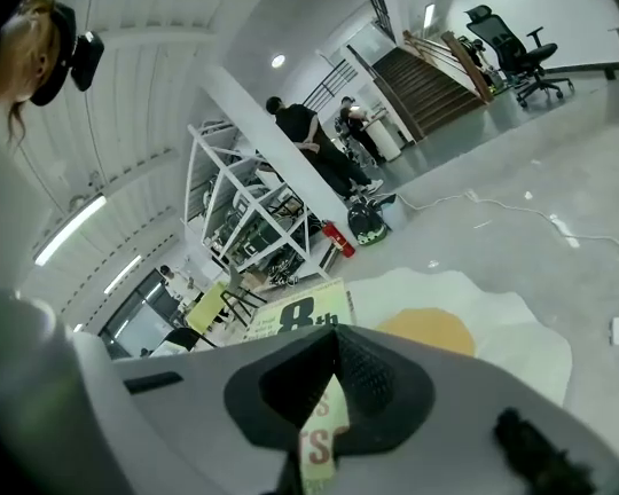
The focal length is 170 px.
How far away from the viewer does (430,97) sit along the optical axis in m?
2.247

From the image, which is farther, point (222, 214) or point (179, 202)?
point (179, 202)

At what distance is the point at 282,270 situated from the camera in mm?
2217

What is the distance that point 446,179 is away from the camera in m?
1.138

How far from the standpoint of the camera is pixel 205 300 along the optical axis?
8.934 ft

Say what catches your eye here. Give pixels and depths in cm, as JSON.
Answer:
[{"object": "book", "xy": [298, 317], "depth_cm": 24.7}]

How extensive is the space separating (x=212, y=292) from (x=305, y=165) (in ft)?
8.430

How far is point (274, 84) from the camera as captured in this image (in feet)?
17.783

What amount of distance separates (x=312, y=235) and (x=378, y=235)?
3.607ft

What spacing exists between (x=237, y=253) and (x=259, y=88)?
6.604 meters

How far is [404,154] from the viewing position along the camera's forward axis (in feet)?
8.109

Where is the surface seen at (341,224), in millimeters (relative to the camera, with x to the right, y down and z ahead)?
(340, -256, 1847)

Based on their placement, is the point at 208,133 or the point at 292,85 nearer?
the point at 208,133

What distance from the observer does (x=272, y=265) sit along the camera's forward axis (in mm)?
2562

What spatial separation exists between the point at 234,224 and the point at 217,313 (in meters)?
1.644

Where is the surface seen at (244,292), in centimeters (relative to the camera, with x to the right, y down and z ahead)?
(-98.5, 68.2, 255.7)

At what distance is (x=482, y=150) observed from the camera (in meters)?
0.835

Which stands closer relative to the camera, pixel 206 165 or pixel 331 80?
pixel 206 165
